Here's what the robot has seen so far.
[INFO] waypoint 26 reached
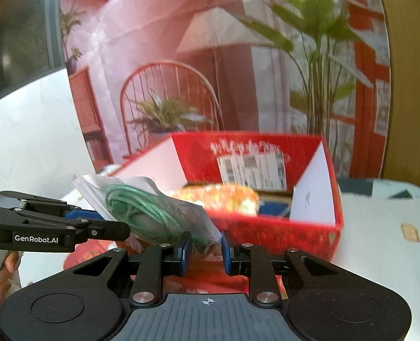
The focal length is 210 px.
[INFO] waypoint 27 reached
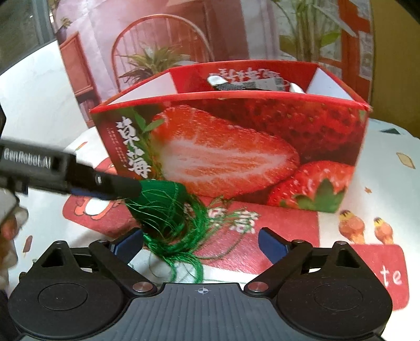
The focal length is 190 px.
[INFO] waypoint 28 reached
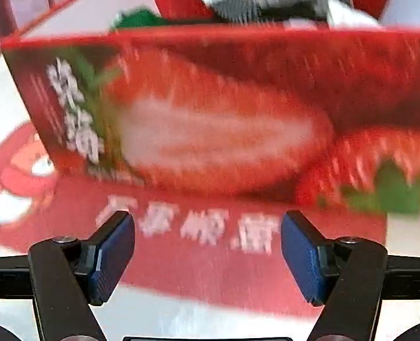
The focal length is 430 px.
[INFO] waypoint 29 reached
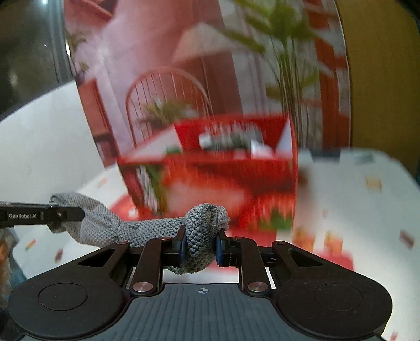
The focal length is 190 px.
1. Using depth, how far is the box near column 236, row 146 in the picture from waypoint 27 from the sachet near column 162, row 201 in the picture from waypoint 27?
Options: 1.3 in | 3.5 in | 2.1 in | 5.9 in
3.5 in
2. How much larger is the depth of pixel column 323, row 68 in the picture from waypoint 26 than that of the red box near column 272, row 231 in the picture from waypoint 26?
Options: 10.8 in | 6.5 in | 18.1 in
10.8 in
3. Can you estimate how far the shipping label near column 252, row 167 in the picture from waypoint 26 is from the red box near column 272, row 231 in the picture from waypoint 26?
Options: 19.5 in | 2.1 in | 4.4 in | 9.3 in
9.3 in
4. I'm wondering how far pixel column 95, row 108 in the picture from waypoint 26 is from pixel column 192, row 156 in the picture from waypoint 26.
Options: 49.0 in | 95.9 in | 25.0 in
25.0 in
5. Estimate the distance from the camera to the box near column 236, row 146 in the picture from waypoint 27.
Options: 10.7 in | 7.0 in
7.0 in
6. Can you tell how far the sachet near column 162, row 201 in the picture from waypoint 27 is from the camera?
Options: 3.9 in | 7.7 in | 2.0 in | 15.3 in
7.7 in
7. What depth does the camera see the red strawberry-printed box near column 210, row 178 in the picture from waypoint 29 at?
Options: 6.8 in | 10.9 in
10.9 in
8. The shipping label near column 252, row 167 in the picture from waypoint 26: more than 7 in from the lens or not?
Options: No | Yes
Yes
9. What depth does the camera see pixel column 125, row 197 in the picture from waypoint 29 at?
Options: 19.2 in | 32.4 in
19.2 in
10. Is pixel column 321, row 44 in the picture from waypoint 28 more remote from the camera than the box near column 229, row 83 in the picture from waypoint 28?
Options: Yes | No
No
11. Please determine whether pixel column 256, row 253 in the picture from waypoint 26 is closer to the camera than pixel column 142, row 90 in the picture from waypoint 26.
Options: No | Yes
Yes
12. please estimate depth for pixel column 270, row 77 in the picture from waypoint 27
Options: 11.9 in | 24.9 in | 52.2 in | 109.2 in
11.9 in
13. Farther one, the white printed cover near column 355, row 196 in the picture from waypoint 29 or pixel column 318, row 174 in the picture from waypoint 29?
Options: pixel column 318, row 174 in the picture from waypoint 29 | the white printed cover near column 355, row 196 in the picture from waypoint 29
pixel column 318, row 174 in the picture from waypoint 29
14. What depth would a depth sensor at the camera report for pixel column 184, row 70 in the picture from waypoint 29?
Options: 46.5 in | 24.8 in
24.8 in
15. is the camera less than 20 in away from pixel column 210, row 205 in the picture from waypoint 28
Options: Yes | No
Yes
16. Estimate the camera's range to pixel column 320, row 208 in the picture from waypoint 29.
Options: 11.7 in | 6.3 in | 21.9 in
11.7 in
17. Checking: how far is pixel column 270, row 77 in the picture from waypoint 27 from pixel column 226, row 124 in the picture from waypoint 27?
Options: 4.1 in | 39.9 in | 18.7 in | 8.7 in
8.7 in
